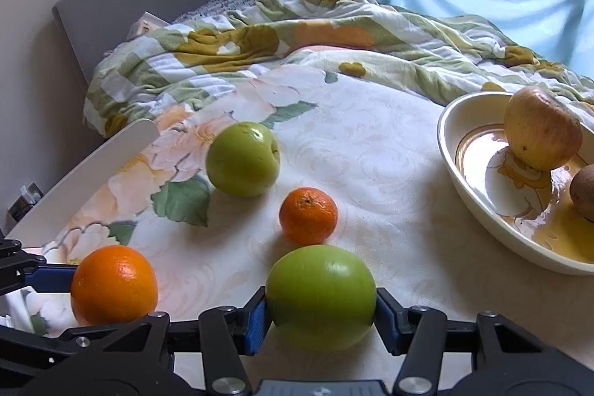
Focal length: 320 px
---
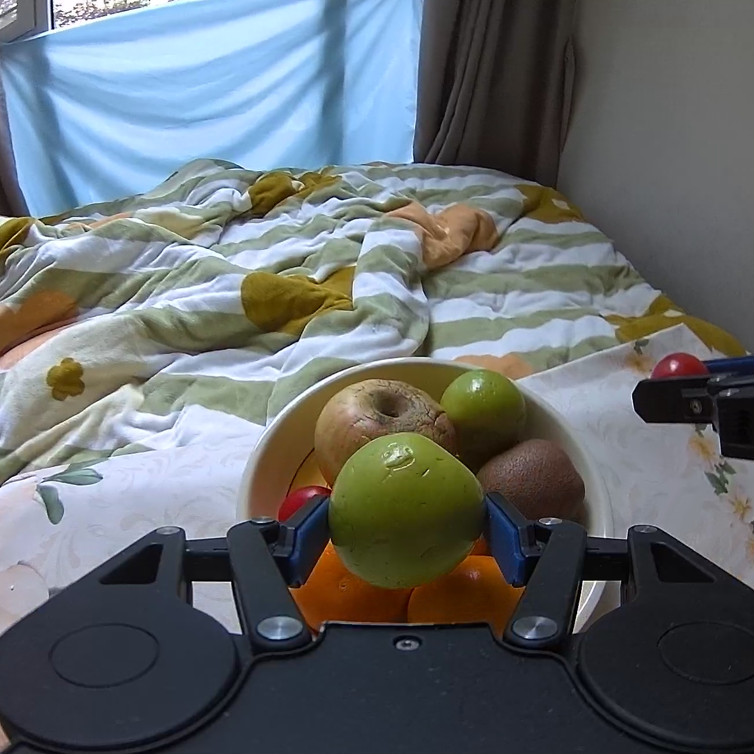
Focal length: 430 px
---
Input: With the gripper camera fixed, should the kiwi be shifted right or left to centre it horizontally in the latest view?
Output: Left
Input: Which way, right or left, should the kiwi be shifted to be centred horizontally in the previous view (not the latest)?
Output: Left
